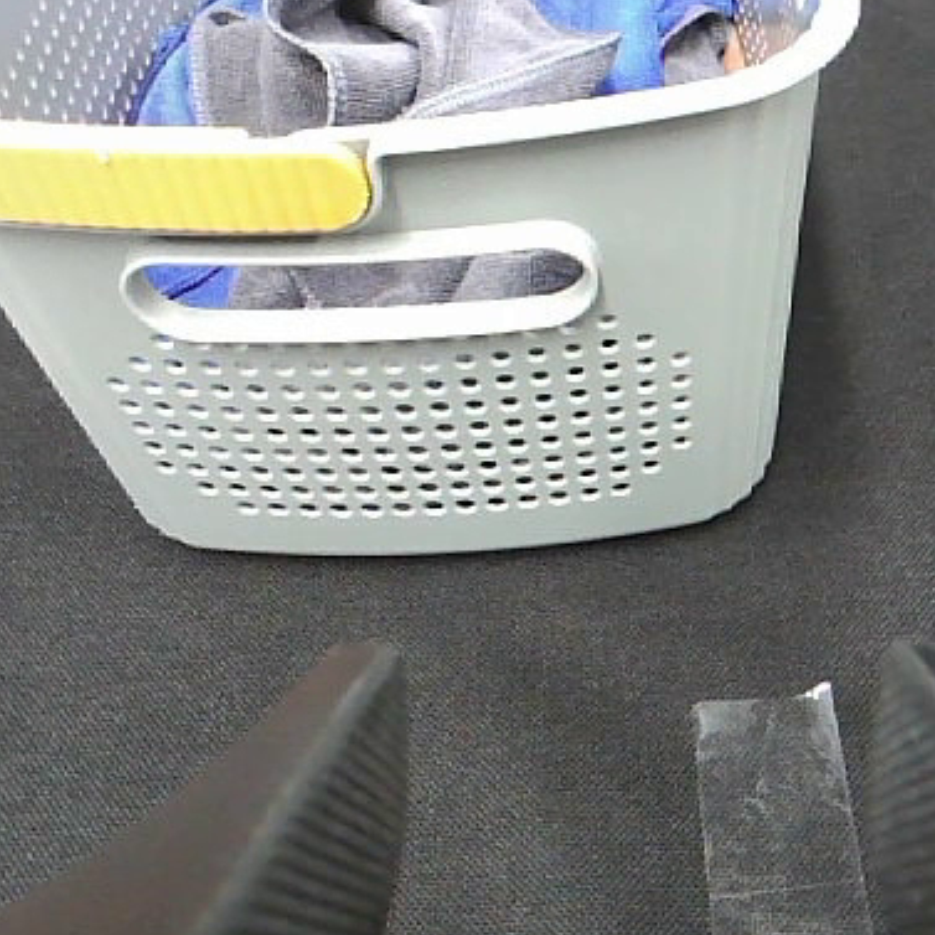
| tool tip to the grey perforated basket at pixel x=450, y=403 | 10 inches |
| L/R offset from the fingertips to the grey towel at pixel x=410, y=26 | Left by 3 inches |
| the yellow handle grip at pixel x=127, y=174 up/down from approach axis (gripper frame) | Up by 1 inch |
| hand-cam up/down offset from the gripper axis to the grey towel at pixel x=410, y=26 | Up by 2 inches |
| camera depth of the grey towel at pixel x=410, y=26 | 16 inches |
